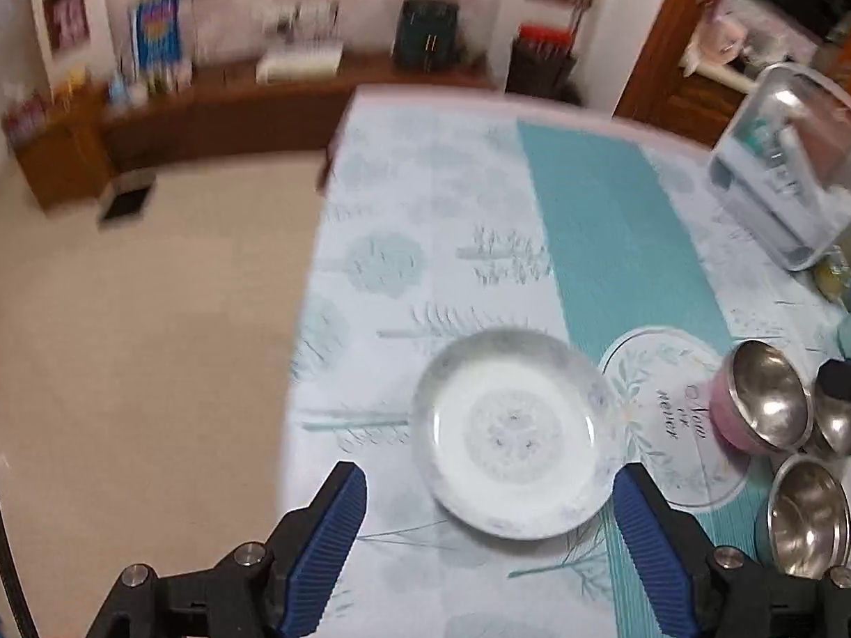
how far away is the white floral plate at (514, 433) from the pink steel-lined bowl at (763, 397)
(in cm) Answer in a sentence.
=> I'd say 27.3 cm.
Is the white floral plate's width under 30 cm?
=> yes
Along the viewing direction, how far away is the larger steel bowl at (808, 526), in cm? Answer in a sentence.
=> That's 35.0 cm.
